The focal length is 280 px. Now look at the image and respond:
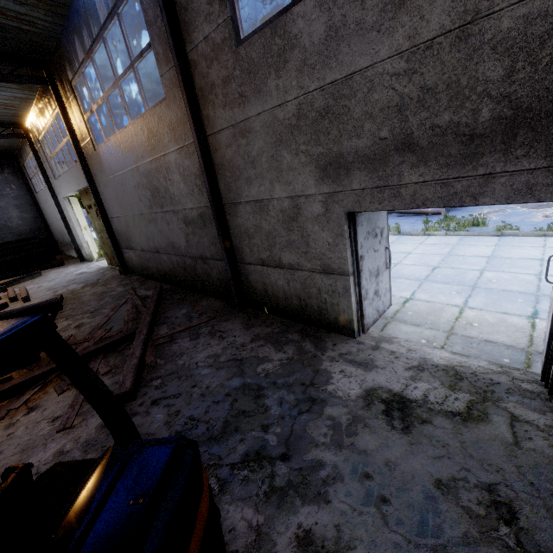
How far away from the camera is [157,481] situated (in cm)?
173

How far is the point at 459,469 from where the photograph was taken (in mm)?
2615

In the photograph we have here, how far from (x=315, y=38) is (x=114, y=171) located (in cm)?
828

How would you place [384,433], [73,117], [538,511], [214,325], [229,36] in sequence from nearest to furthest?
[538,511] < [384,433] < [229,36] < [214,325] < [73,117]

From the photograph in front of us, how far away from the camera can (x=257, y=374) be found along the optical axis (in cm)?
441

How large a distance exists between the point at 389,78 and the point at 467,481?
4.14 meters

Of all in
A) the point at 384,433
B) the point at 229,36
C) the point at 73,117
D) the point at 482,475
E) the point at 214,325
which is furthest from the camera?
the point at 73,117

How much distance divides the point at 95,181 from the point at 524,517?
1378cm

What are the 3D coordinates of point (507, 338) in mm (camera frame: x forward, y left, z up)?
(4301, -3595, -961)

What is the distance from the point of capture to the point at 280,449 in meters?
3.13

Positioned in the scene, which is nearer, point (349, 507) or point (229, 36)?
point (349, 507)

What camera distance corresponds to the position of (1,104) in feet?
40.8

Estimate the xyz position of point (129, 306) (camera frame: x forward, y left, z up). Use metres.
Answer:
(8.41, 4.48, -0.91)

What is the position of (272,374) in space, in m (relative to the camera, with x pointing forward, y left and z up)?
(4.34, 0.06, -1.54)

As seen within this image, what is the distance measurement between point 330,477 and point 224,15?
630 cm

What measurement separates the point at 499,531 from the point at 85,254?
2012cm

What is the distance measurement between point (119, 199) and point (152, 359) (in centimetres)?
708

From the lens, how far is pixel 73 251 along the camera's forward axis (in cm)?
1923

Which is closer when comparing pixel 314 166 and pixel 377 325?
pixel 314 166

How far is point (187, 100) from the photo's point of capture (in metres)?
5.14

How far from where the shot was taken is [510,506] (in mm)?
2289

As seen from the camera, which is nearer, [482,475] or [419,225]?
[482,475]

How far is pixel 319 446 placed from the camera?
309cm
